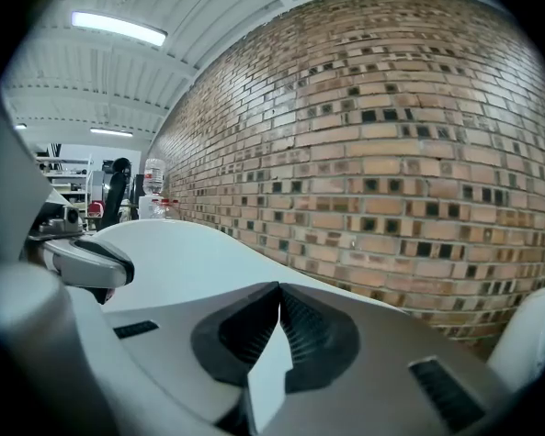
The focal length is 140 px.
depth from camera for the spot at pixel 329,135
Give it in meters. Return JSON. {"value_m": 0.413}
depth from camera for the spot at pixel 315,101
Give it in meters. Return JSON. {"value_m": 0.423}
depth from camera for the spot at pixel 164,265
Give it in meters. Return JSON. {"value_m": 0.596}
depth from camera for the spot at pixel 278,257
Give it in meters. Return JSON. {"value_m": 0.573}
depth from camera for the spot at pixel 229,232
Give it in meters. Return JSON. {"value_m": 0.764}
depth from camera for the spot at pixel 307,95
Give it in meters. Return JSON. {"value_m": 0.439}
